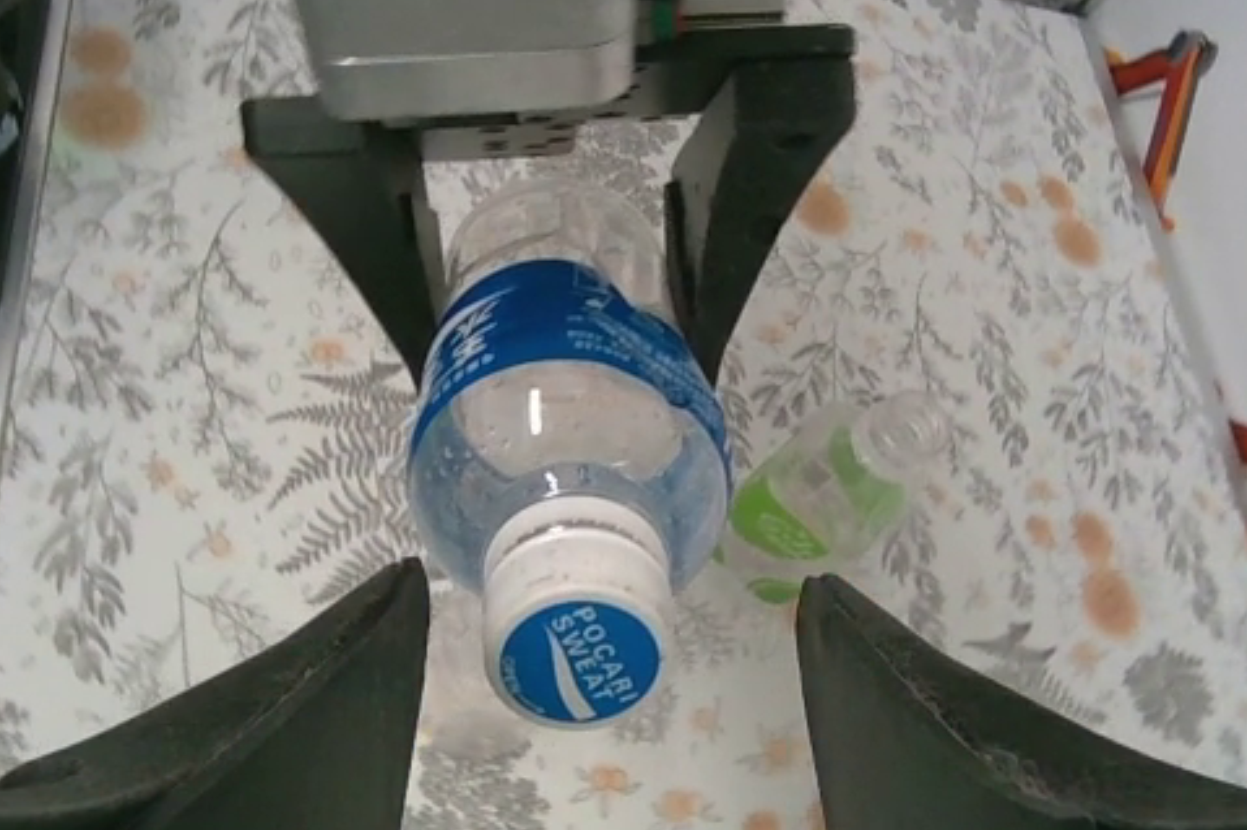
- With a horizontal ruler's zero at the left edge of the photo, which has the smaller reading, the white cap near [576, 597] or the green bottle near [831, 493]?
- The white cap
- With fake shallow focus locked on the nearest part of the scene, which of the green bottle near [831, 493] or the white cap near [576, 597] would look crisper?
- The white cap
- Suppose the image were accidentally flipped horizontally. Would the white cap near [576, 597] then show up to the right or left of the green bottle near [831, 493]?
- Right
